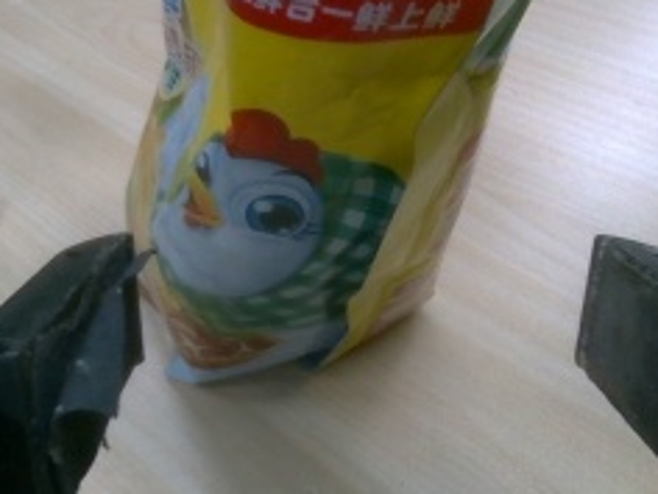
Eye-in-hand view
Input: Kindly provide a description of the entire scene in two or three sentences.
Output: A colourful packet bearing a cartoon chicken and a red band with white characters stands upright on a light wood-grain surface. Dark gripper fingers are visible at the left and right edges of the view. The rest of the surface in view is largely clear.
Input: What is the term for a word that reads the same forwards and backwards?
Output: A palindrome
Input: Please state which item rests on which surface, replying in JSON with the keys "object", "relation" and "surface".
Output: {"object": "printed packet", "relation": "on", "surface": "light wood-grain surface"}
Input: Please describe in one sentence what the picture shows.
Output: A mostly yellow packet with a cartoon chicken on its front stands on a pale wood-grain surface between two dark gripper fingers.
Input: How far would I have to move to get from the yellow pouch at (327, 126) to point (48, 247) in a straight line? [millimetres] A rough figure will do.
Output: 141 mm
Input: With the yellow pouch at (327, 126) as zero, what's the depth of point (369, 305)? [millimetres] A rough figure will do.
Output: 47 mm
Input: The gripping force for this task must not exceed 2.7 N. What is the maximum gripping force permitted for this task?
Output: 2.7 N
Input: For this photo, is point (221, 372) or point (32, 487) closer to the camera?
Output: point (32, 487)
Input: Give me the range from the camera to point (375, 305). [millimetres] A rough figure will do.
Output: 146 mm
